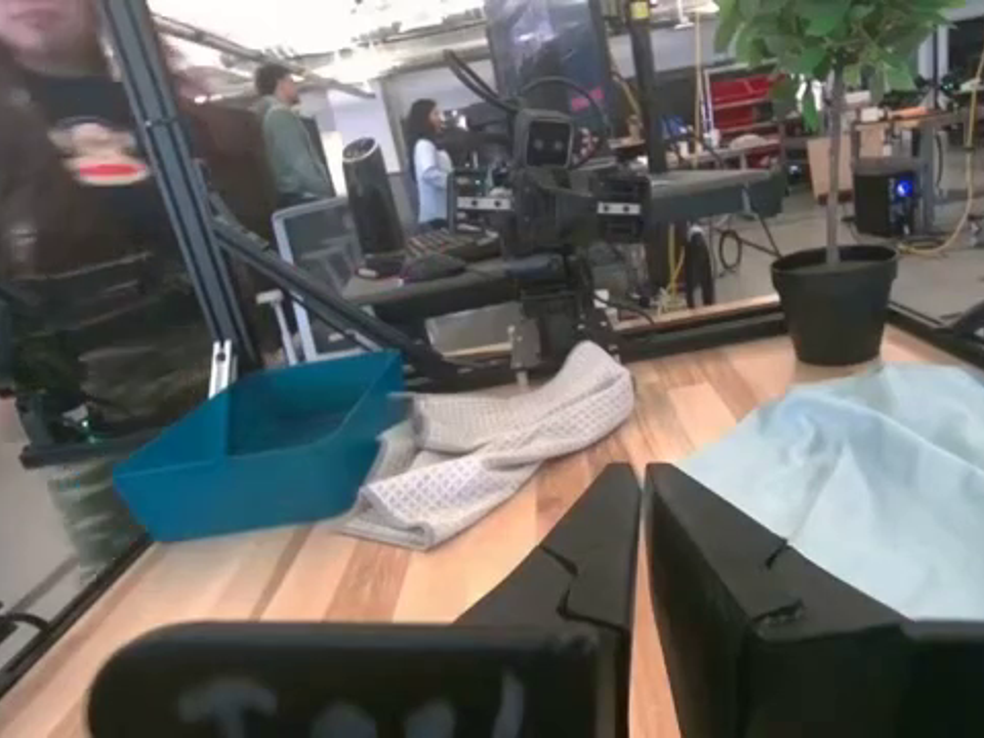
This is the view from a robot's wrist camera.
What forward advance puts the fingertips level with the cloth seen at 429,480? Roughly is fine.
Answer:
In the pointing direction, the distance still to close between the jaws and the cloth seen at 429,480 is 35 centimeters.
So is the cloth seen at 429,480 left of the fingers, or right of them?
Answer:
Compared with the jaws, the cloth seen at 429,480 is off to the left.
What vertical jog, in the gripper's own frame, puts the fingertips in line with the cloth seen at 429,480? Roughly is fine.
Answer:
In the gripper's own frame, the vertical correction needed to align with the cloth seen at 429,480 is 20 centimeters down.
